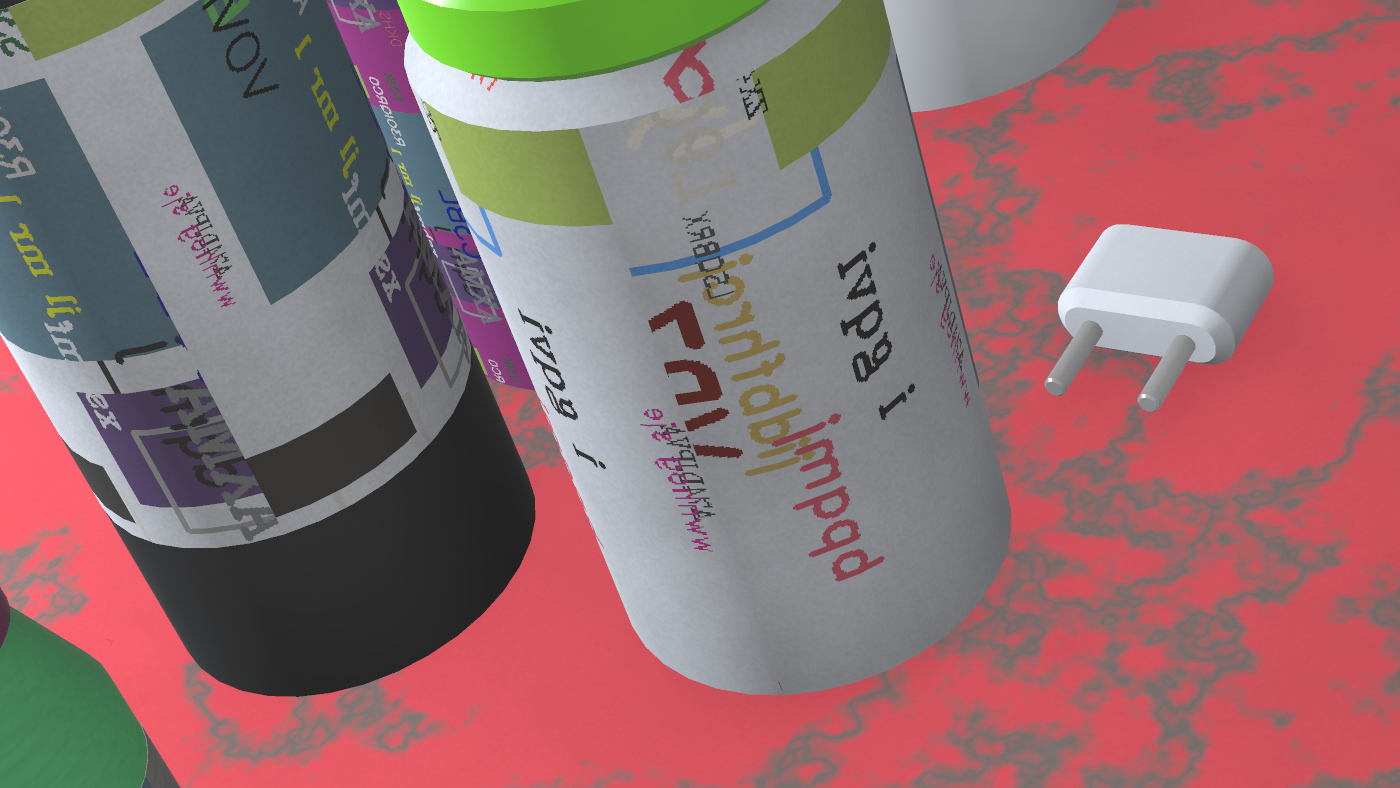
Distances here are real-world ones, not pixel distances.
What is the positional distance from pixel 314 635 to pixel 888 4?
19.5cm

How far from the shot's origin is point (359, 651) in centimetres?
42.6

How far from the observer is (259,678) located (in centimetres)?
43.3

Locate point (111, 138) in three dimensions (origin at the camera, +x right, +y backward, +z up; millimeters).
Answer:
(-91, -356, 40)

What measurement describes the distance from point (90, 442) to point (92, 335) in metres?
0.03

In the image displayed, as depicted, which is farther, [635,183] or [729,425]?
[729,425]

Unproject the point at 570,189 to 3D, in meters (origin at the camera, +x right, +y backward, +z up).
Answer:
(-0.019, -0.327, 0.029)

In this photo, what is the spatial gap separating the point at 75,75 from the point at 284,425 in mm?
75

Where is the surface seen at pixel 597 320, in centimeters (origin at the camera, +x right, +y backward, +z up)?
(-1.5, -34.4, 1.1)

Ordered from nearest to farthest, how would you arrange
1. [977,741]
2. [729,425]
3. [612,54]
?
[612,54], [729,425], [977,741]

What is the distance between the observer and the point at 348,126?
0.39 meters

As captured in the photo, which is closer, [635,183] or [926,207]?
[635,183]

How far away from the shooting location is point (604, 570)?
438 mm

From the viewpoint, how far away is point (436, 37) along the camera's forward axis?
1.069 ft

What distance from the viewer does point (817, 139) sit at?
0.33 metres

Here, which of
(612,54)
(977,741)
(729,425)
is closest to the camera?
(612,54)

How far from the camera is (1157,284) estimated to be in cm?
43.4

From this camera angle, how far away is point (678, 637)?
1.290 ft

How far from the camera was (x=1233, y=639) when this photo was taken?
0.38 meters

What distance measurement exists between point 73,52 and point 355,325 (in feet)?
0.24

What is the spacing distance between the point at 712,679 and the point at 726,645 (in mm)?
11

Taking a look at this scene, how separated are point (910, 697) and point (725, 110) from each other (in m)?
0.12

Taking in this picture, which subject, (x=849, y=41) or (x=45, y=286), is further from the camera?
(x=45, y=286)
